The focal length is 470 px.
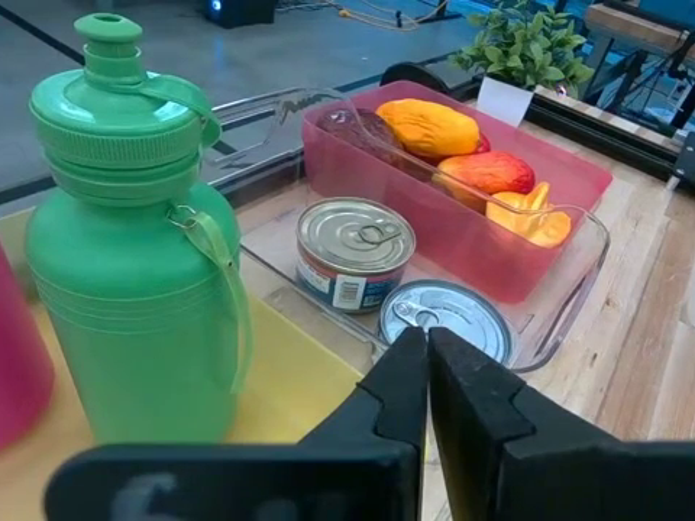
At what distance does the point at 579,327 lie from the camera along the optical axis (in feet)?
1.199

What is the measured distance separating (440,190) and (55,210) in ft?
0.963

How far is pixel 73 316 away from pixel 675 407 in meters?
0.371

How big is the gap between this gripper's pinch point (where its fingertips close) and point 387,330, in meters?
0.185

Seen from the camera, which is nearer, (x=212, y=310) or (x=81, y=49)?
(x=212, y=310)

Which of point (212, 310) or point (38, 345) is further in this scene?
point (38, 345)

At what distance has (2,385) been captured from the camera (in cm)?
22.4

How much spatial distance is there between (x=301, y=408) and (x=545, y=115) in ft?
1.963

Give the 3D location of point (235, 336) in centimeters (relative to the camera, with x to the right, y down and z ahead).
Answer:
(-4.8, 3.3, 20.6)

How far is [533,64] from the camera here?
53.5cm

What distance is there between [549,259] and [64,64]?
2.976 metres

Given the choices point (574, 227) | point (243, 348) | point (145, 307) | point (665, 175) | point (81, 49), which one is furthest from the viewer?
point (81, 49)

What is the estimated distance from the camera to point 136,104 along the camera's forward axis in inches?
5.72

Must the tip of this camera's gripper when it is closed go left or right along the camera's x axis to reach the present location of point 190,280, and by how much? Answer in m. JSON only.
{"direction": "left", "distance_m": 0.074}

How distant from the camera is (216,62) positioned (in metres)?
2.977

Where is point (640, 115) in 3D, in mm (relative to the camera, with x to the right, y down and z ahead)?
(1903, -947, 2878)

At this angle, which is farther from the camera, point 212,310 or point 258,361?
point 258,361

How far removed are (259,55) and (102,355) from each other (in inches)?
132.20

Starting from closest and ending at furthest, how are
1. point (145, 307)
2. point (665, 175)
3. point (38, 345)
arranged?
point (145, 307) < point (38, 345) < point (665, 175)

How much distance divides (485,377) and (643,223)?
1.766 ft

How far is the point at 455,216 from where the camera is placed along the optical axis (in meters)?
0.361

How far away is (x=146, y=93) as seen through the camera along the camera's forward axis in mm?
146

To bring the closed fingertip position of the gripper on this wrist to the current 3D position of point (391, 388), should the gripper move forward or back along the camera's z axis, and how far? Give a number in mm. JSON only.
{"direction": "back", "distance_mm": 35}

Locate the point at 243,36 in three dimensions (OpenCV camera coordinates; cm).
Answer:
(-73.1, -159.7, 342.1)

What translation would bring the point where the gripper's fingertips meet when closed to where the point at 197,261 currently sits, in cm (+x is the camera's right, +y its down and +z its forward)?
(-7.2, -2.0, 6.2)

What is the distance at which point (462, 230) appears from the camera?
1.187ft

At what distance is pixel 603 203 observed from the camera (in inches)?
20.83
